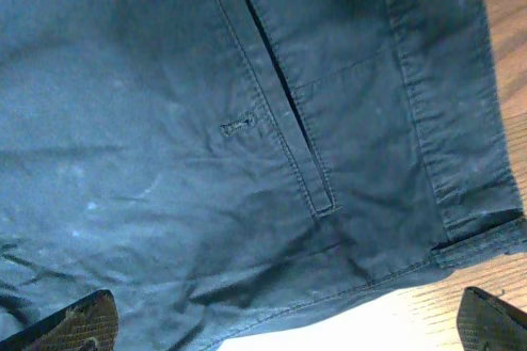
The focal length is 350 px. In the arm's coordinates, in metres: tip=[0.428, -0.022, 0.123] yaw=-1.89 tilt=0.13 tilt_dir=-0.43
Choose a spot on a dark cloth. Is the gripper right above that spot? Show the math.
Dark cloth: pixel (227, 159)
Spot straight below the gripper: (282, 184)
Offset right in the picture ≈ -0.034 m
Offset up in the picture ≈ 0.016 m
Picture right, in the arm's axes = (cos(yaw), sin(yaw)) = (cos(-1.89), sin(-1.89)) = (-0.314, -0.949)
Picture up, in the arm's axes = (-sin(yaw), cos(yaw)) = (0.949, -0.314)
Move = offset right × picture right + offset up × picture up = -0.034 × (-0.314, -0.949) + 0.016 × (0.949, -0.314) = (0.026, 0.027) m
New position = tip + move = (0.428, -0.022) + (0.026, 0.027) = (0.454, 0.005) m
Distance to move = √(0.026² + 0.027²) = 0.037 m
Lined up (within 0.02 m)? 0.037 ≥ 0.02, so no
